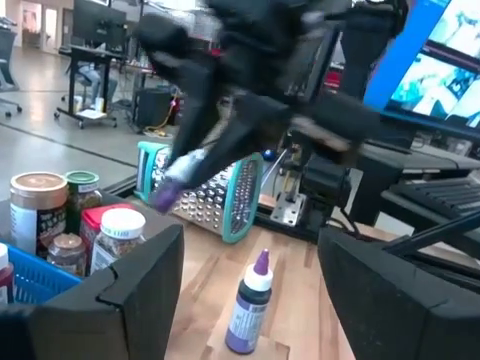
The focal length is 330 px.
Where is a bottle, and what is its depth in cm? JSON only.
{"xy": [254, 290], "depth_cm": 31.9}
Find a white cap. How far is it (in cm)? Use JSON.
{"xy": [123, 220], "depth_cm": 33.8}
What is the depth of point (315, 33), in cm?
22.9
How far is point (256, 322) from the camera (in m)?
0.332
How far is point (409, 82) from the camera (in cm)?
80.2
